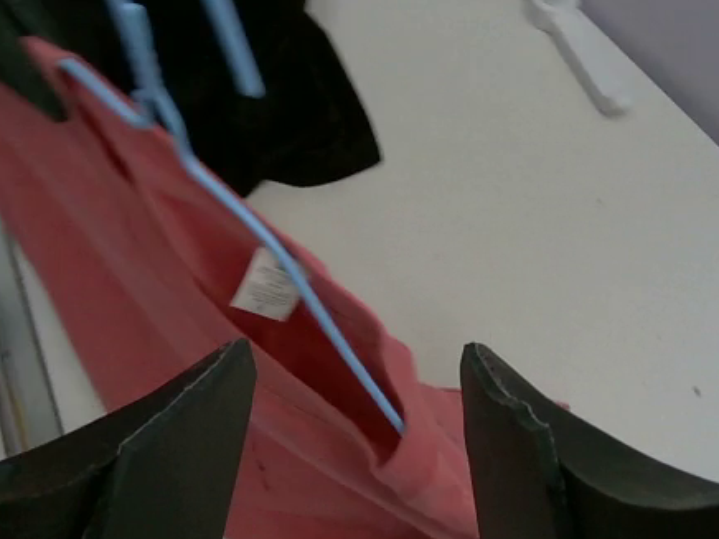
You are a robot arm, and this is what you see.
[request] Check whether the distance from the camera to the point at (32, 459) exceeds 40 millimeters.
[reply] yes
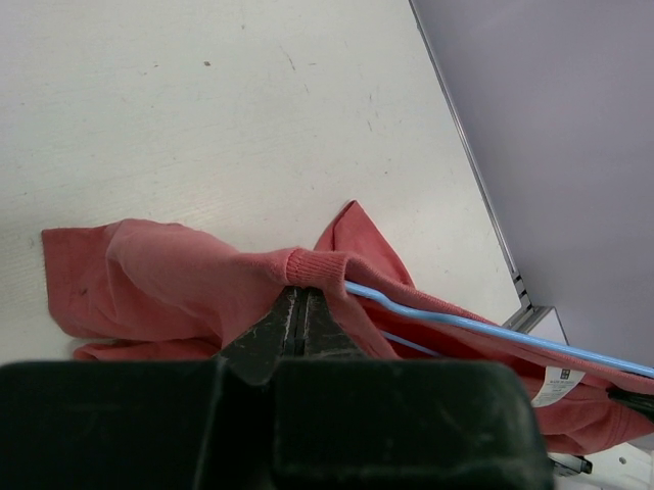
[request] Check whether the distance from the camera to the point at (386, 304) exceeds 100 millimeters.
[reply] yes
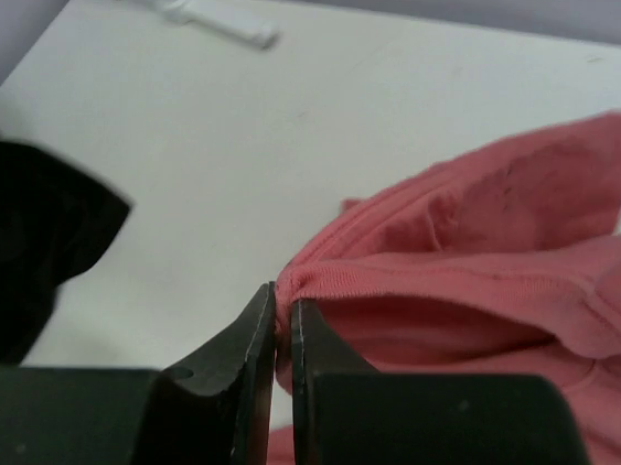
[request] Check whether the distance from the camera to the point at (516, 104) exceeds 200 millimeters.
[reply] yes
